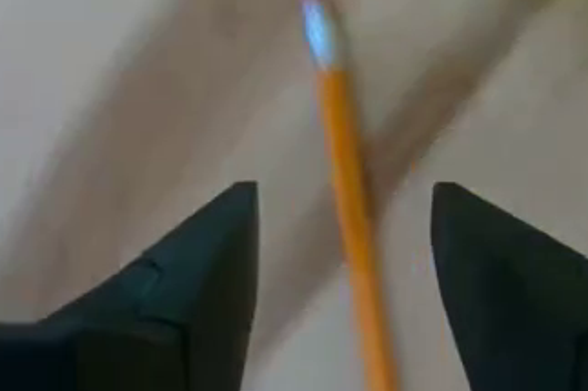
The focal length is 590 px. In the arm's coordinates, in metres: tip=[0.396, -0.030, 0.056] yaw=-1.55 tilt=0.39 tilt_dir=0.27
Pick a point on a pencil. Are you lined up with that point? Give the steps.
Pencil: pixel (337, 108)
Going straight down, the gripper lands at: (357, 187)
Offset right in the image ≈ -0.006 m
Offset up in the image ≈ 0.022 m
Image right, in the arm's axes = (cos(yaw), sin(yaw)) = (cos(-1.55), sin(-1.55)) = (0.021, -1.000)
Image up, in the arm's axes = (-sin(yaw), cos(yaw)) = (1.000, 0.021)
Move = offset right × image right + offset up × image up = -0.006 × (0.021, -1.000) + 0.022 × (1.000, 0.021) = (0.022, 0.006) m
Goal = tip + move = (0.396, -0.030) + (0.022, 0.006) = (0.418, -0.024) m
Length of the move = √(0.022² + 0.006²) = 0.023 m
Lined up (within 0.02 m)? 0.023 ≥ 0.02, so no
